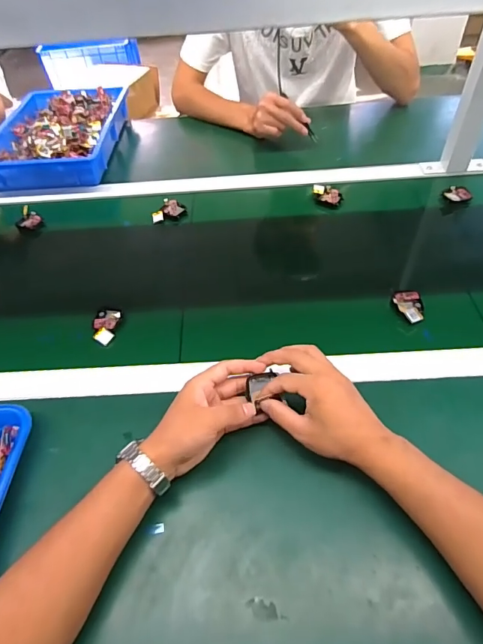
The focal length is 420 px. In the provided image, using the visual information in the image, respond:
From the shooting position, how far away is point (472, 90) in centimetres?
66.5

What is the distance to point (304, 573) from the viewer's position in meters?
0.378

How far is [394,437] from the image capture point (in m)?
0.400

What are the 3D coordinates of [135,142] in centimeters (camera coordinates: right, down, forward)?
(-24.9, -42.2, 97.9)

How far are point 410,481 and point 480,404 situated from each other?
6.75 inches

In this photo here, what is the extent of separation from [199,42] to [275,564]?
3.321 feet

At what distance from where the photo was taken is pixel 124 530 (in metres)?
0.378

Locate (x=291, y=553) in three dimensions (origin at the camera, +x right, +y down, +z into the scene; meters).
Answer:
(0.046, 0.216, 0.388)

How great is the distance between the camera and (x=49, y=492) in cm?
43.8

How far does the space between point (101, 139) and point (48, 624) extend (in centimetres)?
77.7

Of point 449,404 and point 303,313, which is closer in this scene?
point 449,404

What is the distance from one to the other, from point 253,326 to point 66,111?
0.668m

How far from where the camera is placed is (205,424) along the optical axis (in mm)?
401

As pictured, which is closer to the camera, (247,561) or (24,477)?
(247,561)

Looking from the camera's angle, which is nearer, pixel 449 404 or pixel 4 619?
pixel 4 619

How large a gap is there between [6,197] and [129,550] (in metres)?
0.721

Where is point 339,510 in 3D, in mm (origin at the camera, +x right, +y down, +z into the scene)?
(94, 182, 401)

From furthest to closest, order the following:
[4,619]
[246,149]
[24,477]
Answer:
1. [246,149]
2. [24,477]
3. [4,619]

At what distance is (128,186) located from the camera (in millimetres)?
829

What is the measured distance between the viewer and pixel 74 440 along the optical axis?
47.6 cm

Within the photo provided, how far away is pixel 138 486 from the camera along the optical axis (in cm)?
38.7

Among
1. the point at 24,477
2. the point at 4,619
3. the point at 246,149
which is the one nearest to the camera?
the point at 4,619

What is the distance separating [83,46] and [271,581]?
272.0cm
